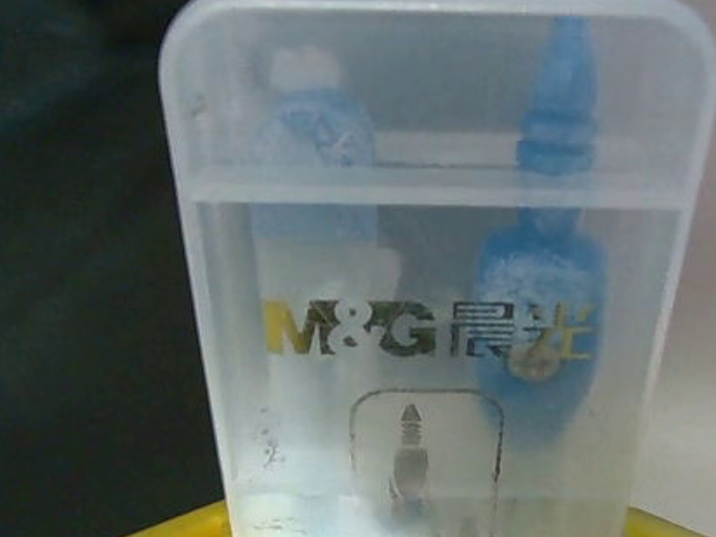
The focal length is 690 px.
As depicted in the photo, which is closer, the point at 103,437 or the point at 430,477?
the point at 430,477

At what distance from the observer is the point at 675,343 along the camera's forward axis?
6.85 inches

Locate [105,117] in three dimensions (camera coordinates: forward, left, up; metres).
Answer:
(0.195, 0.069, 0.041)

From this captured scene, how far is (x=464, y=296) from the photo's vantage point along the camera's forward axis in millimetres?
60

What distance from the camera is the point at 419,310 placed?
0.060 metres

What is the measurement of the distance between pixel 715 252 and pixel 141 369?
160 mm

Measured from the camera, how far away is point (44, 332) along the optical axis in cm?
21.8

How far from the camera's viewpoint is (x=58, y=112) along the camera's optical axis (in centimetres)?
20.0

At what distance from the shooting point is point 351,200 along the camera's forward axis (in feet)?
0.188

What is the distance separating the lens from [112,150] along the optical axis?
0.198 m

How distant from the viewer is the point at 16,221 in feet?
0.729

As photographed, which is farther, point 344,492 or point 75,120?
point 75,120

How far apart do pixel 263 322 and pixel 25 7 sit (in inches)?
6.42

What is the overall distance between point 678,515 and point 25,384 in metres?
0.200

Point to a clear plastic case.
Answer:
(437, 329)

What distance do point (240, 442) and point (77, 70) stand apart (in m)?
0.154

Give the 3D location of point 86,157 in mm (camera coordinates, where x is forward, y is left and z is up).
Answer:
(203, 77, 32)

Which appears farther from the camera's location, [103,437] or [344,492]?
[103,437]
